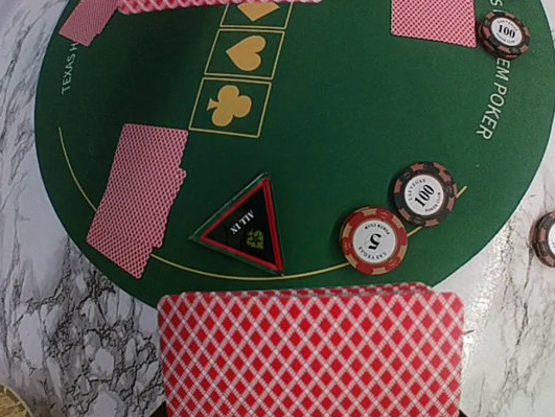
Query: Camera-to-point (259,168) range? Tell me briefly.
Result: The range from the camera to point (259,168) is 0.24 m.
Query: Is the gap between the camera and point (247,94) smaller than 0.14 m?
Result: No
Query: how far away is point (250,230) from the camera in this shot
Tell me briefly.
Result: The image puts point (250,230) at a depth of 0.23 m.
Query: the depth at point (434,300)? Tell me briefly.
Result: Measured from the camera, point (434,300) is 0.06 m away.
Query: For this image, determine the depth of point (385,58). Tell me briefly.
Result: Measured from the camera, point (385,58) is 0.23 m away.
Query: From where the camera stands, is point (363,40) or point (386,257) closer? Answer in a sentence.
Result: Comparing how far point (363,40) and point (386,257) are from the camera, the nearer is point (386,257).
